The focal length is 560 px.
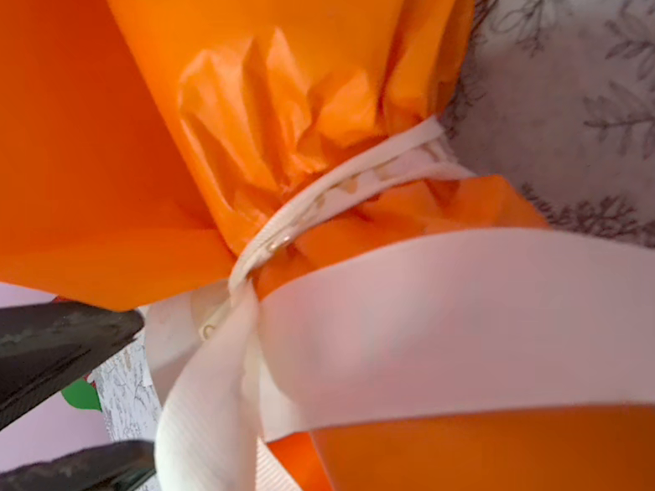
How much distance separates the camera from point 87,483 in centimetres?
9.7

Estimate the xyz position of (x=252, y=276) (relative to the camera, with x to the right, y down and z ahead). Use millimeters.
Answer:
(-16, 6, 116)

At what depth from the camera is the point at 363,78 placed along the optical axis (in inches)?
4.36

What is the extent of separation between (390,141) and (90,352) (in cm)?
7.8

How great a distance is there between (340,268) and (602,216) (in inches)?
2.25

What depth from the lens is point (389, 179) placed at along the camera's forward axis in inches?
4.58

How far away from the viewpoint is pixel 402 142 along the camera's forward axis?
118 millimetres

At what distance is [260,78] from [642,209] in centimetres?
7.4

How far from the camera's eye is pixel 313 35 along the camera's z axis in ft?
0.35

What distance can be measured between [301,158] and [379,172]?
15 mm

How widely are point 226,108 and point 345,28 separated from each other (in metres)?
0.03

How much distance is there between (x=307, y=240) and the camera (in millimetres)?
113

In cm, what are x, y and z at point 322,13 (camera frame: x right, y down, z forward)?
(-0.2, -3.9, 10.7)

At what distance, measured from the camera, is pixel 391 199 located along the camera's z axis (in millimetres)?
115

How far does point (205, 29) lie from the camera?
10.5 cm

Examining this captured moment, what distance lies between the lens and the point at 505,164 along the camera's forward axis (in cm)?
14.2

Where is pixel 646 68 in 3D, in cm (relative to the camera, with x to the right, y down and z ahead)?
(5.4, -2.9, 11.6)
